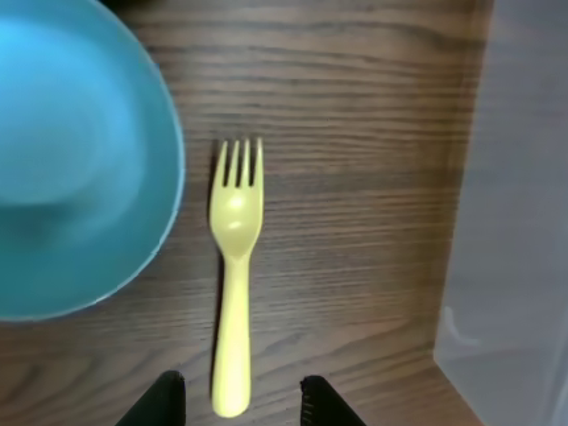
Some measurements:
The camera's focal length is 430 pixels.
Question: When the blue bowl at column 4, row 151 is dragged toward the photo's centre, which side of it trails, left or right?
Answer: Left.

Question: Imagine wiping the image blank with a sideways stroke beginning at the left border. Does the blue bowl at column 4, row 151 vanish ahead of the centre point?
Answer: Yes.

